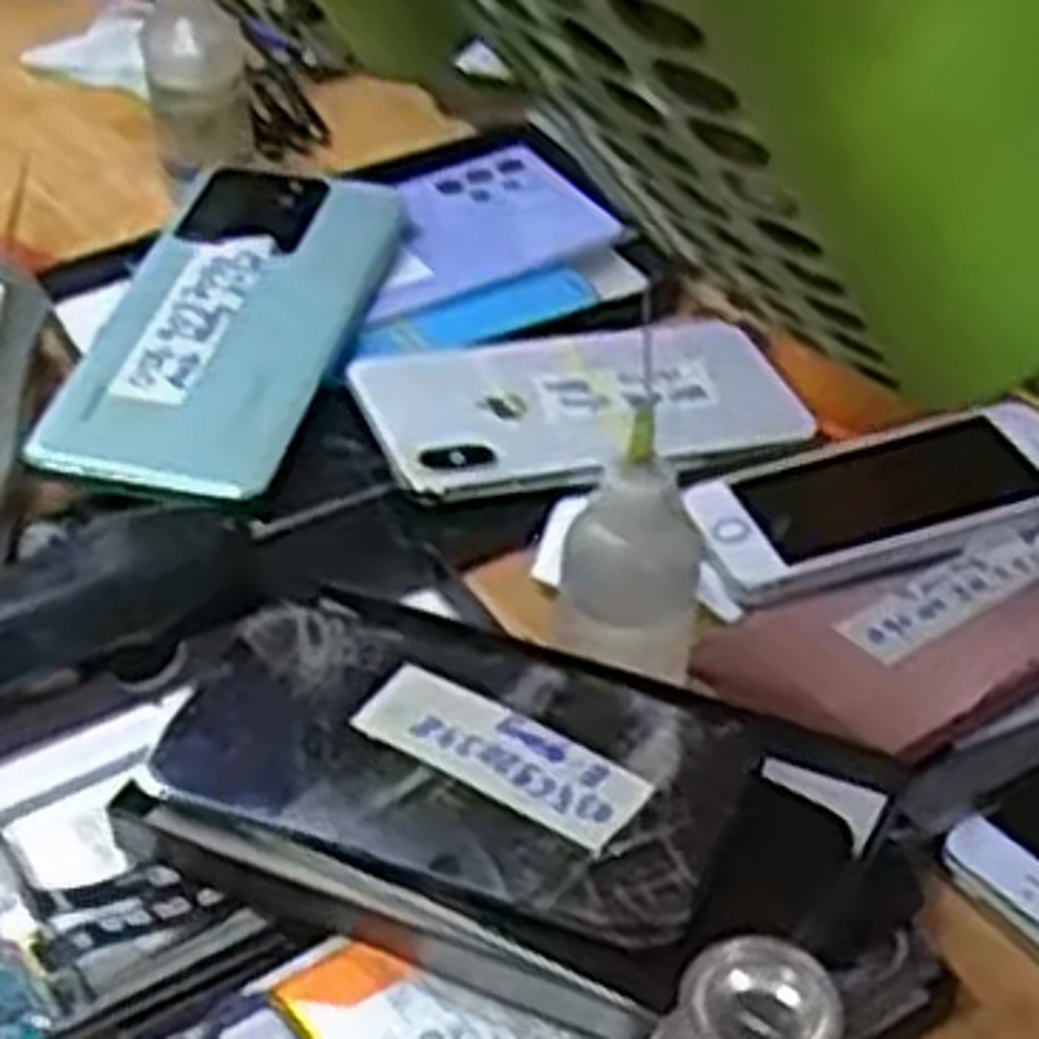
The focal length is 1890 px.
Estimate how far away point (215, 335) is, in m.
0.615
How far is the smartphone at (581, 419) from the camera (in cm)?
61.6
